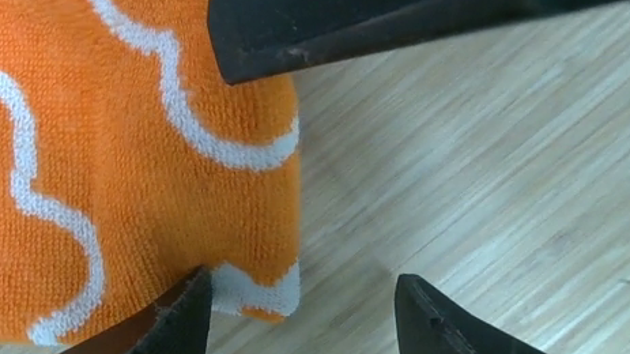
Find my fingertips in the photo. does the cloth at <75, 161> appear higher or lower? higher
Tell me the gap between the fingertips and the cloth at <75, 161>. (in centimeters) 7.1
